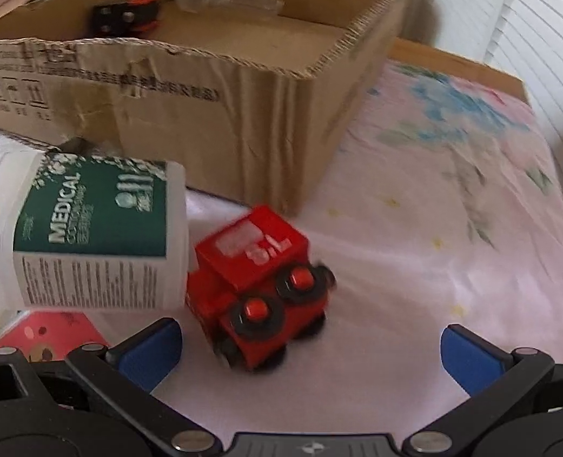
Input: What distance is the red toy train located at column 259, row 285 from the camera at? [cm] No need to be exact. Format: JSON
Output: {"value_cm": 14}
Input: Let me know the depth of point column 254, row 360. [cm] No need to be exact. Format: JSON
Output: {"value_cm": 14}
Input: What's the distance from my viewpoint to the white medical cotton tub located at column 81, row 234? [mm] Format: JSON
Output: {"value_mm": 123}
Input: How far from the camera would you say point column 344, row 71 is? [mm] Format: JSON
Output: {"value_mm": 177}
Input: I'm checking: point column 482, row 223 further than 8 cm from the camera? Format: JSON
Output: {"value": true}
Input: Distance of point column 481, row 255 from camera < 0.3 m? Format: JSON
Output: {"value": true}
